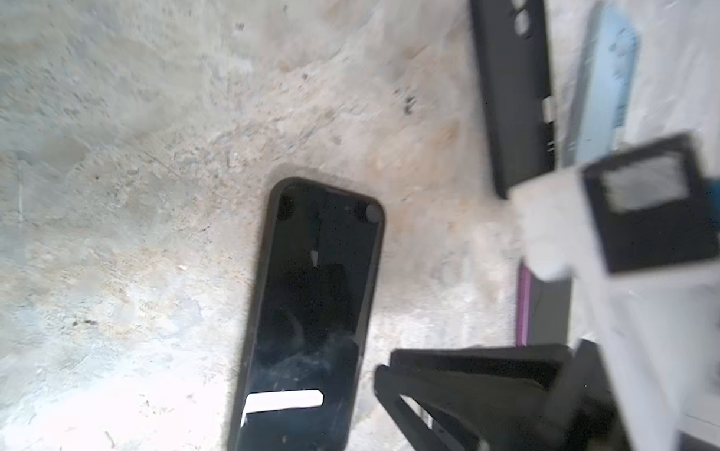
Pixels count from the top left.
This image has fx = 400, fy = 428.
please estimate depth for point (x=511, y=315)
[1] 349 millimeters [2] 709 millimeters
1
I need to know which of point (x=410, y=249) and point (x=8, y=379) is farther from the camera.
[1] point (x=410, y=249) [2] point (x=8, y=379)
1
From where this photo was taken, how far away is point (x=429, y=334)?
[1] 541 millimeters [2] 1014 millimeters [3] 289 millimeters [4] 1900 millimeters
3
camera to point (x=501, y=3) distance pls
[1] 305 millimeters [2] 188 millimeters
1
